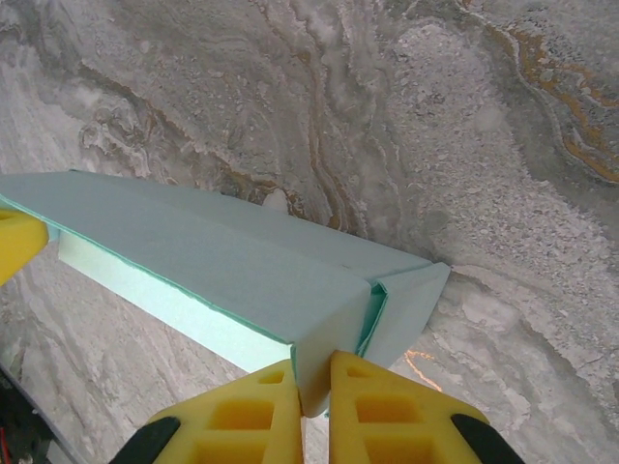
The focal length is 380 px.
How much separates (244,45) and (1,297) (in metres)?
0.393

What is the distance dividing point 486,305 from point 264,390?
143 mm

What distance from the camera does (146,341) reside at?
0.300 m

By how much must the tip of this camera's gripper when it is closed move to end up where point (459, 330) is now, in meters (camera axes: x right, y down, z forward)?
(0.073, 0.013, 0.094)

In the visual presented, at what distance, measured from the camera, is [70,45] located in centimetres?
34.7

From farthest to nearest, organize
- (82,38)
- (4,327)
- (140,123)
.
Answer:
1. (4,327)
2. (82,38)
3. (140,123)

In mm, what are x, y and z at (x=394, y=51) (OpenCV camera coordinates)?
(45, -97, 202)

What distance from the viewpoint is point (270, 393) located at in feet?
0.236

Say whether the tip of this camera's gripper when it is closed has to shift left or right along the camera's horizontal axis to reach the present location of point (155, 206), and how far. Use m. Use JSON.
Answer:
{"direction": "left", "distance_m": 0.066}

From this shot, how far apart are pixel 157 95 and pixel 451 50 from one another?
216 mm

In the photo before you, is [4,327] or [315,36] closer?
[315,36]

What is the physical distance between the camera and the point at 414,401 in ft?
0.230

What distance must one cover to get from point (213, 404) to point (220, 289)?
33mm

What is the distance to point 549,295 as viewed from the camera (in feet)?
0.553

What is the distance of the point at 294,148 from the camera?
0.232 m

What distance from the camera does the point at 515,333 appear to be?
0.176m

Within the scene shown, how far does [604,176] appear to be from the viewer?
15.9 centimetres

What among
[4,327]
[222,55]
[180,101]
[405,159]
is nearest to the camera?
[405,159]

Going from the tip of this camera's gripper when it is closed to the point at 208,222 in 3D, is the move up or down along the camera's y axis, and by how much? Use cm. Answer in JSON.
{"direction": "up", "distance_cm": 3.9}

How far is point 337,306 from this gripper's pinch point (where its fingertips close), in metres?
0.018

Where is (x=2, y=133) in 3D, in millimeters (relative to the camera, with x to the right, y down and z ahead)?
(-339, -108, 411)

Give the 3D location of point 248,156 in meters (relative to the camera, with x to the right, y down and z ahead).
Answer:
(-0.041, -0.050, 0.249)

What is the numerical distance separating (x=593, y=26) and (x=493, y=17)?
41mm

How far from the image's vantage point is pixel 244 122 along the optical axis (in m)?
0.251

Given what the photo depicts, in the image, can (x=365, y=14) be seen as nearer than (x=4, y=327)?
Yes

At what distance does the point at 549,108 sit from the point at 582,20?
0.038 metres

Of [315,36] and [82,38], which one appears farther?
[82,38]
